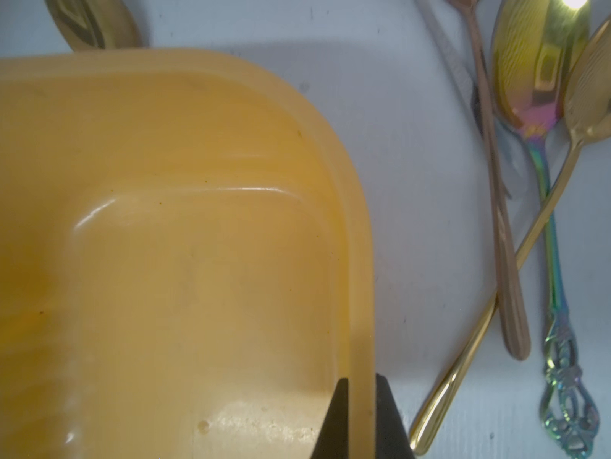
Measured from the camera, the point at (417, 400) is 12 cm away.
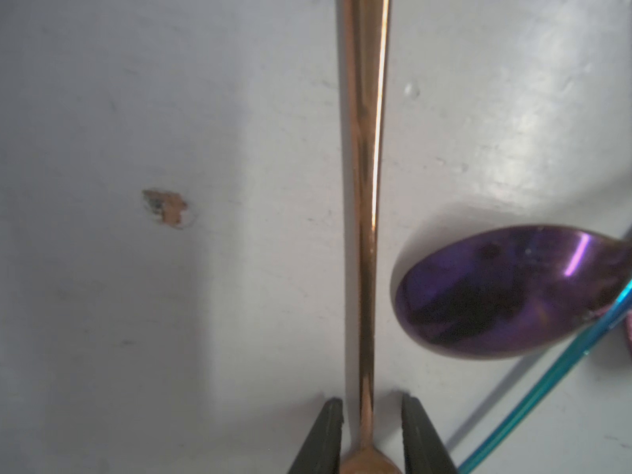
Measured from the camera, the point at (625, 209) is 6 cm away.
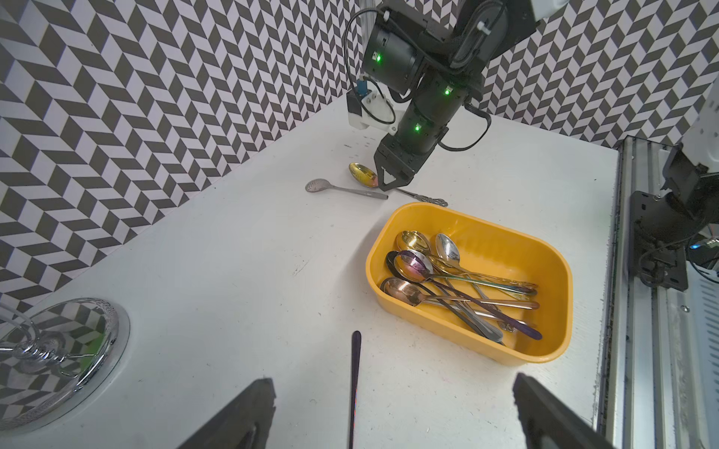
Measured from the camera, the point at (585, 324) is 34 cm away.
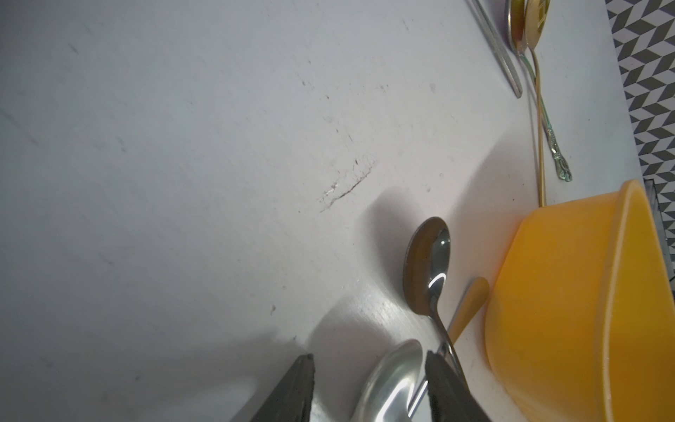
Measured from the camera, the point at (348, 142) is 12 cm away.
